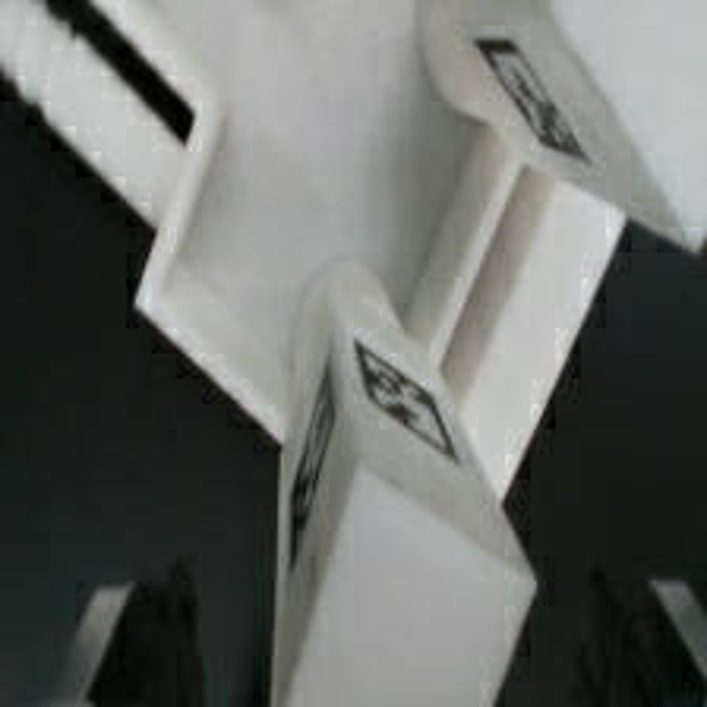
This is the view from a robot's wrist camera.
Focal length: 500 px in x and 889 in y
The white tagged post at (396, 427) is how far from the camera, in inches? Reply in plain English. The depth is 3.4in.
How far do you reckon the spot at pixel (153, 415) is from the white tagged post at (396, 427), in inches? Reply in plain English. Around 3.9in.
Camera-to-spot at pixel (380, 149) range, in inches? Reply in plain English. The camera is 5.9in from the spot at pixel (380, 149).
Farther one, the spot at pixel (471, 254) or the spot at pixel (153, 415)? Reply in plain English. the spot at pixel (153, 415)
What's the depth to the spot at pixel (298, 576), in inches? Reply in plain English. Close to 3.4in.
How far is the spot at pixel (386, 228) from where the picture was taken, in inches? Reply in plain English. It's 6.0in away.
